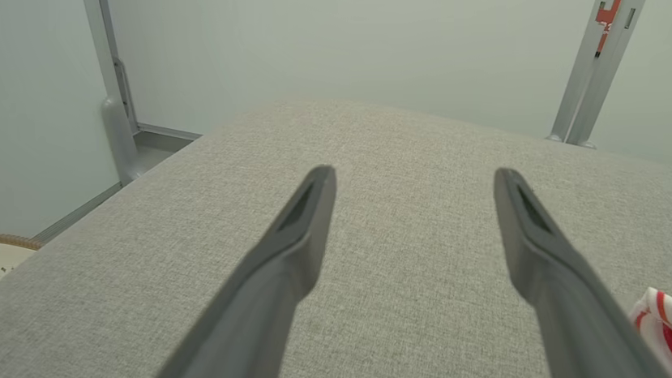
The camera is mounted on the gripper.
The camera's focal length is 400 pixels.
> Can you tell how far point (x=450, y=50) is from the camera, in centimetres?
73.1 cm
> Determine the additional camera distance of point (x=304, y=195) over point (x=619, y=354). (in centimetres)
3.9 cm
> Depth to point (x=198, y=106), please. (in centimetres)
99.3 cm
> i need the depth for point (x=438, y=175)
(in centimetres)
36.2 cm
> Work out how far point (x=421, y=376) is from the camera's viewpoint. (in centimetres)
21.5 cm
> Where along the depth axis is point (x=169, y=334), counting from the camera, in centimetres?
24.4 cm
